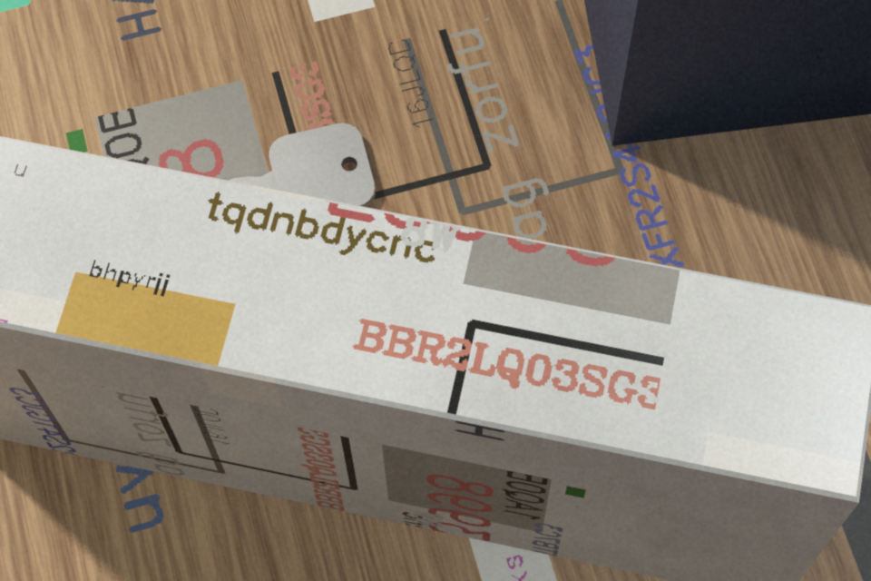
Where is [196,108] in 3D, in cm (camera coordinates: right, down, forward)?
(-6.0, -4.6, 44.0)

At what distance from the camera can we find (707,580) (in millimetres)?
384

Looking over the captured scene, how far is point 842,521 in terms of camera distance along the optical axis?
32.6cm

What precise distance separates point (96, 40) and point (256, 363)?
15.5cm

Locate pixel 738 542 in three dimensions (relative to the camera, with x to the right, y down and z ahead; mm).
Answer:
(61, 51, 353)

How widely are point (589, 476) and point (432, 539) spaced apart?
0.235 feet

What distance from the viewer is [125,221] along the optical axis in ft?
1.104

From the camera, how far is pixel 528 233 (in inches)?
16.75

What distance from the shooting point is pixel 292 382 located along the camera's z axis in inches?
12.74

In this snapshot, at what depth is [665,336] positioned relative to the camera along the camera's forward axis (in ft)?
1.070

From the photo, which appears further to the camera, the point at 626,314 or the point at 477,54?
the point at 477,54

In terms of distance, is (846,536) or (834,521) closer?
(834,521)

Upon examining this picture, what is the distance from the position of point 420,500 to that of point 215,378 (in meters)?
0.067

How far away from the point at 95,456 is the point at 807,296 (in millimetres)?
169

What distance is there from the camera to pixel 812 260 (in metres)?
0.422

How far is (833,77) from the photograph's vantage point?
0.417 meters

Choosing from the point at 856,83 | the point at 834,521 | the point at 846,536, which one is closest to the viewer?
the point at 834,521

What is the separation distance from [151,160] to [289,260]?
0.371 feet

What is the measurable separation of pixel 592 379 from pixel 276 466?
85 millimetres

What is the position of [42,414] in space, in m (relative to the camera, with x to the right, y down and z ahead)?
(-0.085, 0.027, 0.378)

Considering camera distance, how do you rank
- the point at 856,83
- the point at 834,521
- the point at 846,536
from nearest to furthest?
the point at 834,521 < the point at 846,536 < the point at 856,83

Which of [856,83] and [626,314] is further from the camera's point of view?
[856,83]

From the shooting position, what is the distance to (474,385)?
32.3 centimetres
